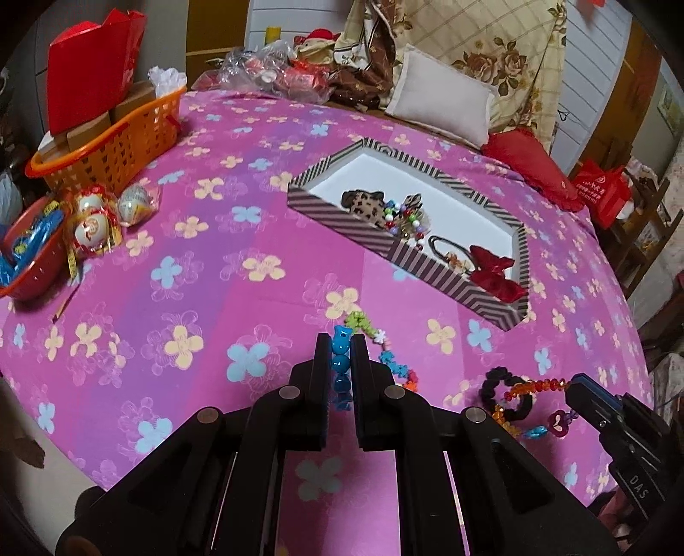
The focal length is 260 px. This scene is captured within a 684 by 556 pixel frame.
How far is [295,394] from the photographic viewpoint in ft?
0.26

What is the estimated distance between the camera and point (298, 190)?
300 millimetres

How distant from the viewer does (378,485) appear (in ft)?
0.53

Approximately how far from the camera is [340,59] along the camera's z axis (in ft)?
2.29

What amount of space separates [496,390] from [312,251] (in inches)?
10.03

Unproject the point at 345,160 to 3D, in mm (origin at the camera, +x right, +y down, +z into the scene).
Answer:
(12, -198, 404)

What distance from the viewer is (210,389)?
185mm

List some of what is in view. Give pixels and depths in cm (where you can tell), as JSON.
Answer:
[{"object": "red bowl", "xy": [33, 268]}, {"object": "red bow", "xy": [496, 274], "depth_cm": 29.6}, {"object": "multicoloured flower bracelet", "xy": [376, 338]}, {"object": "striped tray", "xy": [428, 261], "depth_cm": 26.9}, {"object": "leopard hair tie", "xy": [364, 205]}, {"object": "blue bead bracelet", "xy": [341, 368]}]

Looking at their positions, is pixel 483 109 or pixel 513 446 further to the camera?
pixel 483 109

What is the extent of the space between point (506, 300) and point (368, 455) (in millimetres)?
239

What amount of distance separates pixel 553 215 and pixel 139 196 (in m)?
0.91

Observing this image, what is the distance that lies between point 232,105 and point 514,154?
2.907 feet

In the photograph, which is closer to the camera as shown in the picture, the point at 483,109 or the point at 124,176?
the point at 124,176

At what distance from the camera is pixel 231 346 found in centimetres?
21.2

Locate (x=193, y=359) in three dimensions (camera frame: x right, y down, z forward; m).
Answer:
(-0.125, 0.069, 0.196)

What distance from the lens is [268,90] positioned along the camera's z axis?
67.6cm

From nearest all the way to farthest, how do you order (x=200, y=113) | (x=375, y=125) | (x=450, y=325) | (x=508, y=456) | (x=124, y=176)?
1. (x=508, y=456)
2. (x=450, y=325)
3. (x=124, y=176)
4. (x=200, y=113)
5. (x=375, y=125)

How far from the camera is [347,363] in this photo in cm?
11.6
